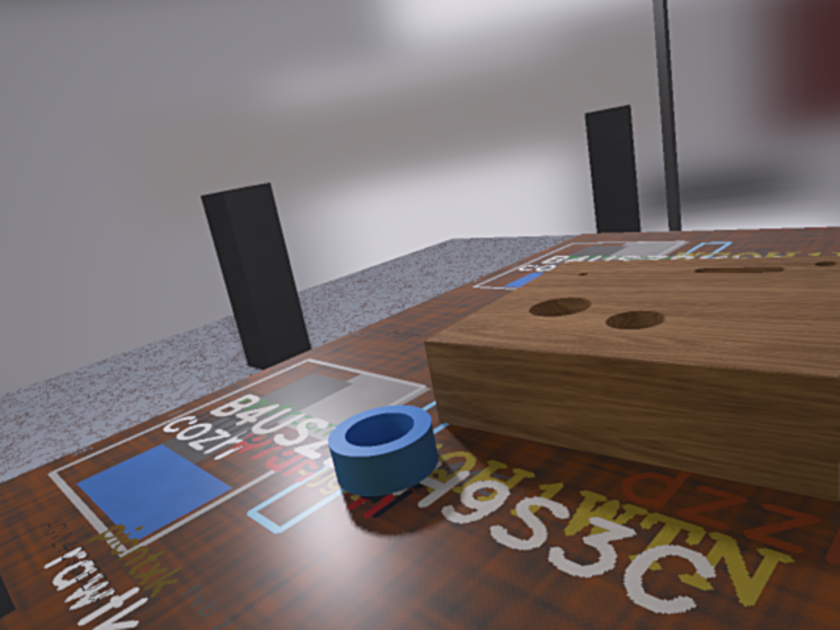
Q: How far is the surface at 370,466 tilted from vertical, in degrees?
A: 0°
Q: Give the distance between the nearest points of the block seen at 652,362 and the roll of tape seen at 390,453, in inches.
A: 0.8 in
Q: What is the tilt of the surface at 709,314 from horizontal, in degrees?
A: 0°
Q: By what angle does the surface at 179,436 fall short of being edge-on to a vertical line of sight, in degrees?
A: 90°
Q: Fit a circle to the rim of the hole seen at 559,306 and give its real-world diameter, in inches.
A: 1.3 in
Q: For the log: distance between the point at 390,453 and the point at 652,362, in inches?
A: 4.3 in
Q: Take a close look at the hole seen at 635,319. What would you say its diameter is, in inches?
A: 1.0 in
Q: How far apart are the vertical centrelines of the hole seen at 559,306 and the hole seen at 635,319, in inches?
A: 1.8 in
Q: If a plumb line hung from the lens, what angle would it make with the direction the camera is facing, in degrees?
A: 74°
